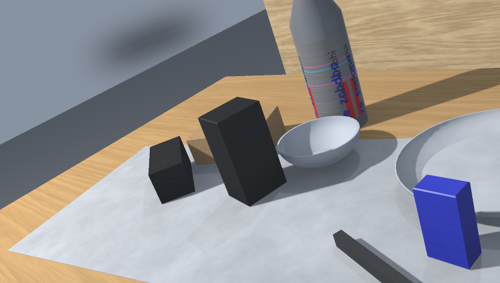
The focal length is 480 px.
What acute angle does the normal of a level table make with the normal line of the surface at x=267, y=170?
90°
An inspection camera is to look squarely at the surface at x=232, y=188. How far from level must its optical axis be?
0°
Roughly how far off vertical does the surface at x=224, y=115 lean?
89°
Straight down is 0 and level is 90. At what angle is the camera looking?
68°
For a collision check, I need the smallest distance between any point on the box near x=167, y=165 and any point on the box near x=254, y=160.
57 millimeters
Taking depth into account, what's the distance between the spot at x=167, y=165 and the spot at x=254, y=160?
123 millimeters
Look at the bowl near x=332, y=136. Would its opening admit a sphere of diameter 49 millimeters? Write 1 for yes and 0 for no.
1
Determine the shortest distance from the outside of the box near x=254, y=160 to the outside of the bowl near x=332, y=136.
8 millimeters
